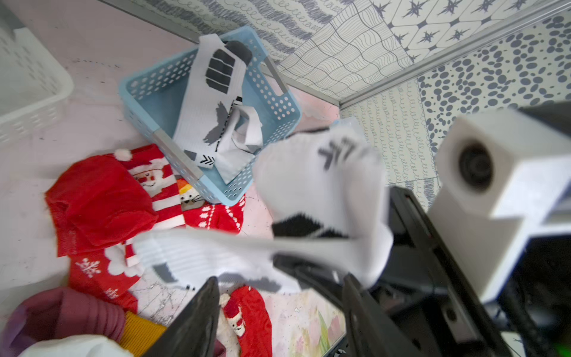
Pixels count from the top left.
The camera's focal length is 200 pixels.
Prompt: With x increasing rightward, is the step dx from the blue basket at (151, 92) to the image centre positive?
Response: Yes.

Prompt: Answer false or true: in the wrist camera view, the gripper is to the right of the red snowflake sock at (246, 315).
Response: True.

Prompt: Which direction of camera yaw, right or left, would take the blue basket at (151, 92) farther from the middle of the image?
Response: Right.

